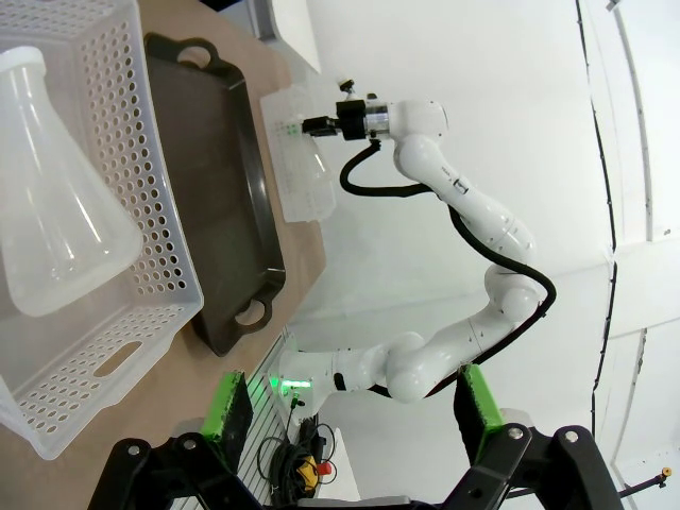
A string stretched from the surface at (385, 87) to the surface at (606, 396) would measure two hundred eleven centimetres.
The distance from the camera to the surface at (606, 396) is one hundred eighty-one centimetres.
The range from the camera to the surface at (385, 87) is one hundred fifty-six centimetres.
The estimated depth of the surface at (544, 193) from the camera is one hundred fifty-seven centimetres.
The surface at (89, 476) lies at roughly twenty-three centimetres from the camera.
